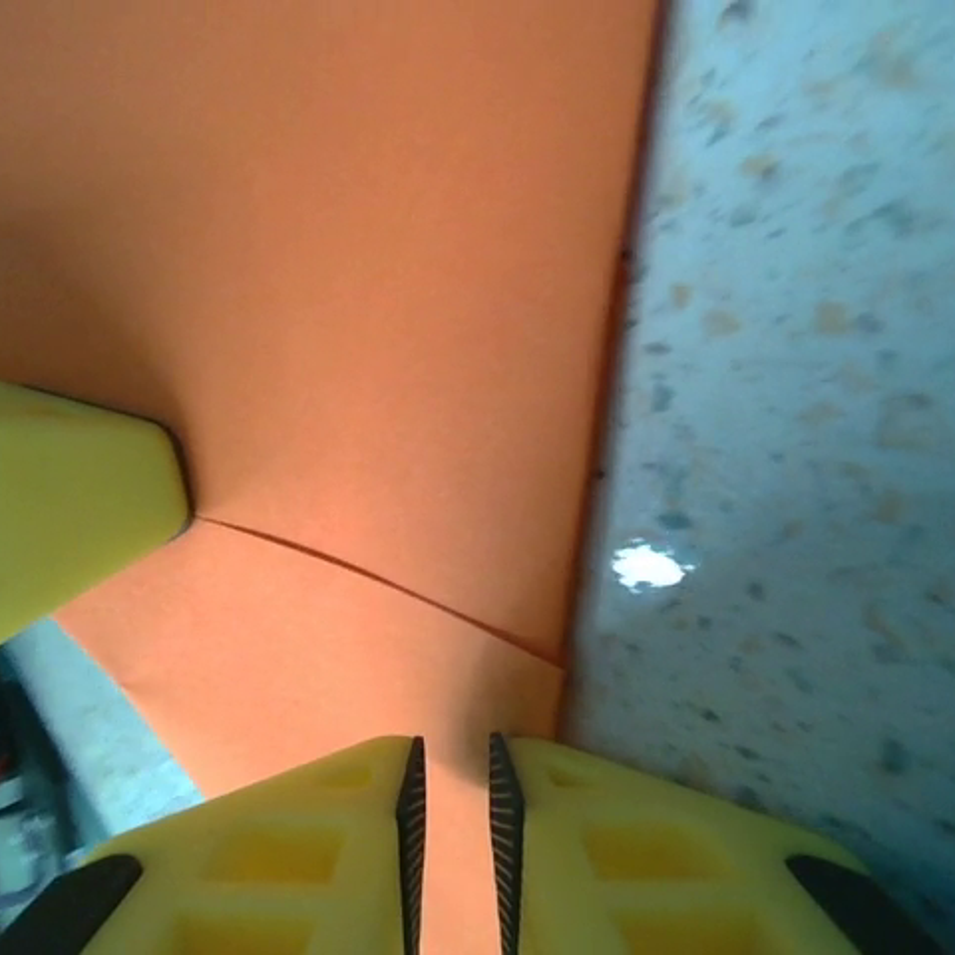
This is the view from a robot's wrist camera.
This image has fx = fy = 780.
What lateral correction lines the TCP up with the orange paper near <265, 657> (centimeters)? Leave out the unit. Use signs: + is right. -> -2.8
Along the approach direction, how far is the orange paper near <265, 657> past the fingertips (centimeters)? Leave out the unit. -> 2.1
